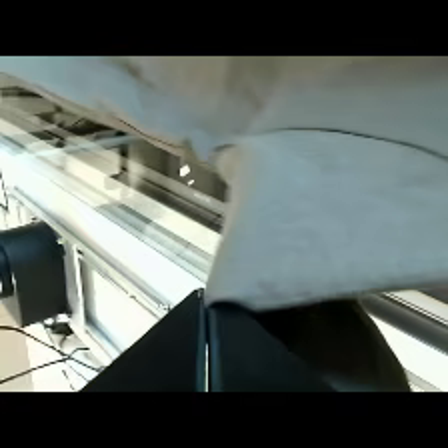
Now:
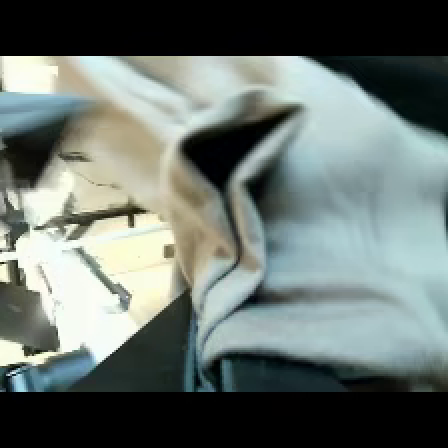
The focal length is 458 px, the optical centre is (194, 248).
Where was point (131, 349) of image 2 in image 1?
on the gripper
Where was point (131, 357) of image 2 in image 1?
on the gripper
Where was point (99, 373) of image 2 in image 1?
on the gripper
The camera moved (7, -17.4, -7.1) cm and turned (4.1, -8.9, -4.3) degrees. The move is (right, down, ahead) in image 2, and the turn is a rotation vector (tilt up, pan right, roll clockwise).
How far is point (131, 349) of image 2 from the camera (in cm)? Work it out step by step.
Match in image 1: it moves with the camera, so can't triangulate
Depth: about 11.7 cm
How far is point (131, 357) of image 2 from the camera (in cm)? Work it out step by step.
Match in image 1: it moves with the camera, so can't triangulate
Depth: about 11.2 cm
